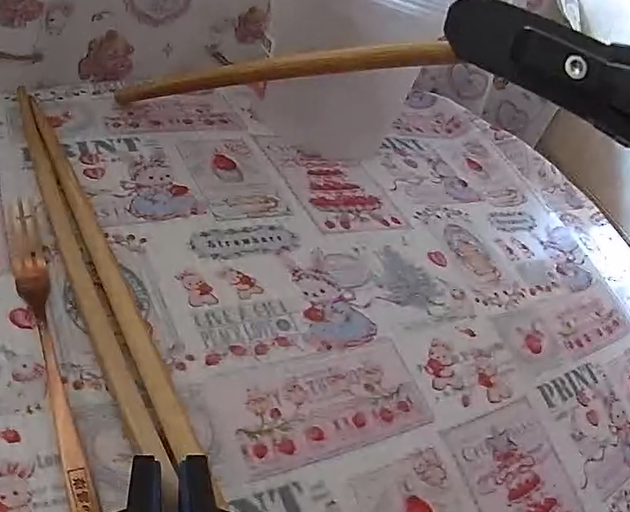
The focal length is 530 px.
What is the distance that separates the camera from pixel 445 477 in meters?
0.161

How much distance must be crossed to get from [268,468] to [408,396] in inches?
2.39

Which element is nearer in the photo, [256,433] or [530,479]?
[256,433]

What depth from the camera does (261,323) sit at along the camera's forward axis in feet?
0.579

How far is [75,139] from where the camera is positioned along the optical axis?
21.4 centimetres

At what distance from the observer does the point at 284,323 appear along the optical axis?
7.10 inches

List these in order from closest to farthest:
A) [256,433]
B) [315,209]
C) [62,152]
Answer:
[256,433], [62,152], [315,209]

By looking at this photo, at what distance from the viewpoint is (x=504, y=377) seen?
0.674ft

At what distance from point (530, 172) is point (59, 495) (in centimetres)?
36.1

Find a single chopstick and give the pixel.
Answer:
(279,67)

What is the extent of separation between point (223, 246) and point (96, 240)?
0.048 m

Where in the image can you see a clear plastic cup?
(335, 104)

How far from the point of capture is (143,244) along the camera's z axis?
0.599 feet

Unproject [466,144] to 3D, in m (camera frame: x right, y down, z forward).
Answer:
(0.106, -0.076, 0.346)

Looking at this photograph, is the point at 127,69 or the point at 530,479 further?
the point at 127,69

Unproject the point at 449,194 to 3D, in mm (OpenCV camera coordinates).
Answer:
(77, -35, 291)

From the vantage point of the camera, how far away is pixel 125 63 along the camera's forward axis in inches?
10.16

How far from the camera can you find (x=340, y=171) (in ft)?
0.865

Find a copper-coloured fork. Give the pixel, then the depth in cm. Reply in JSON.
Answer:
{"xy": [51, 354], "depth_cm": 13.7}

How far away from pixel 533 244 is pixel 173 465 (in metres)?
0.243
